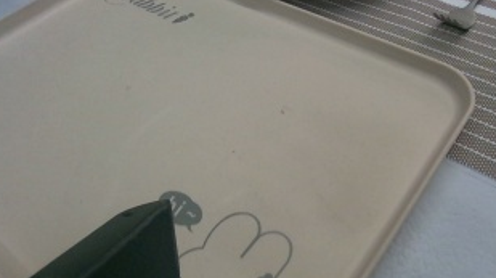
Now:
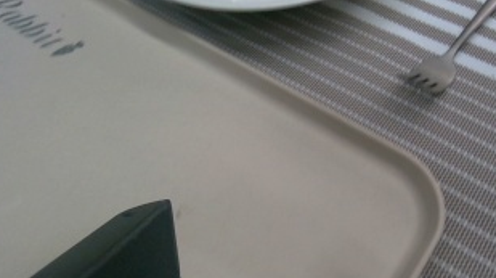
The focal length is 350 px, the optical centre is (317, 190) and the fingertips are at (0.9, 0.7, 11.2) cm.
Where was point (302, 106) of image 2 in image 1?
[363, 42]
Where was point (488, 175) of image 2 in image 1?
out of view
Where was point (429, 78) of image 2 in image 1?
[456, 21]
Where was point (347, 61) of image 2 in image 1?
[392, 15]
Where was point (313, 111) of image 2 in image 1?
[369, 42]
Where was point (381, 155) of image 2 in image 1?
[424, 69]
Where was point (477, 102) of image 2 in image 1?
[494, 36]
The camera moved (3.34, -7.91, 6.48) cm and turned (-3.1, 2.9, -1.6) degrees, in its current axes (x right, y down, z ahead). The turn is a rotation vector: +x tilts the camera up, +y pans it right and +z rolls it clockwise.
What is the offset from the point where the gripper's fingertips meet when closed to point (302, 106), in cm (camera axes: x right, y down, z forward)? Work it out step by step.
In image 1: (363, 42)
Lens distortion: small
With the camera's turn undone = (363, 42) rotated by (3.1, -2.9, 1.6) degrees = (350, 21)
Parallax in y = 21 - 106 = -85 px
Pixels from centre = 21 - 190 = -169 px
Depth = (focal length * move down - pixels from centre * move ahead) / parallax = (350 * (-7.91) - (-169) * 6.48) / (-85) = (-2768.5 - (-1095.12)) / (-85) = -1673.38 / (-85) = 19.7 cm
Right of the camera = (x - centre x) * depth / focal length = (302 - 317) * 19.7 / 350 = -0.8 cm
Down from the camera = (y - centre y) * depth / focal length = (106 - 190) * 19.7 / 350 = -4.7 cm
From the fingertips = (right, down, depth) - fingertips = (-0.8, -4.7, 19.7) - (0.9, 0.7, 11.2) = (-1.7, -5.4, 8.5) cm
Between the fingers? no
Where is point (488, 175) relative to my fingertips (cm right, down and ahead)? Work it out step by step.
In image 1: out of view, so can't triangulate
Estimated depth: about 18.3 cm
Right of the camera = (x - centre x) * depth / focal length = (488 - 317) * 18.3 / 350 = 8.9 cm
Down from the camera = (y - centre y) * depth / focal length = (175 - 190) * 18.3 / 350 = -0.8 cm
From the fingertips = (right, down, depth) - fingertips = (8.9, -0.8, 18.3) - (0.9, 0.7, 11.2) = (8.0, -1.5, 7.1) cm
Between the fingers? no
